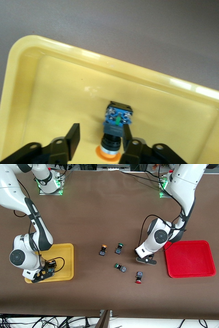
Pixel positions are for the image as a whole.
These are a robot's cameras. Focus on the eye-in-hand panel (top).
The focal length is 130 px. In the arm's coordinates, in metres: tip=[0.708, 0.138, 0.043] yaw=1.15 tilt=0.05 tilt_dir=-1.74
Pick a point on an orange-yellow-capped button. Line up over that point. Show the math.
Orange-yellow-capped button: pixel (116, 131)
Spot straight below the gripper: (102, 125)
Offset right in the image ≈ 0.018 m
Offset up in the image ≈ -0.008 m
Image right, in the arm's axes = (cos(yaw), sin(yaw)) = (cos(1.15), sin(1.15)) = (0.408, 0.913)
Image up, in the arm's axes = (-sin(yaw), cos(yaw)) = (-0.913, 0.408)
Move = offset right × image right + offset up × image up = 0.018 × (0.408, 0.913) + (-0.008) × (-0.913, 0.408) = (0.015, 0.013) m
Target = tip + move = (0.708, 0.138) + (0.015, 0.013) = (0.723, 0.151) m
Distance to move = √(0.015² + 0.013²) = 0.01985 m
Already lined up (within 0.02 m)? 0.01985 < 0.02, so yes
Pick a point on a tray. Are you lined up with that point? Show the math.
Tray: pixel (51, 85)
Spot straight below the gripper: (102, 125)
Offset right in the image ≈ -0.082 m
Offset up in the image ≈ 0.050 m
Image right, in the arm's axes = (cos(yaw), sin(yaw)) = (cos(1.15), sin(1.15)) = (0.408, 0.913)
Image up, in the arm's axes = (-sin(yaw), cos(yaw)) = (-0.913, 0.408)
Move = offset right × image right + offset up × image up = -0.082 × (0.408, 0.913) + 0.050 × (-0.913, 0.408) = (-0.079, -0.054) m
Target = tip + move = (0.708, 0.138) + (-0.079, -0.054) = (0.629, 0.084) m
Distance to move = √((-0.079)² + (-0.054)²) = 0.096 m
Lined up (within 0.02 m)? 0.096 ≥ 0.02, so no
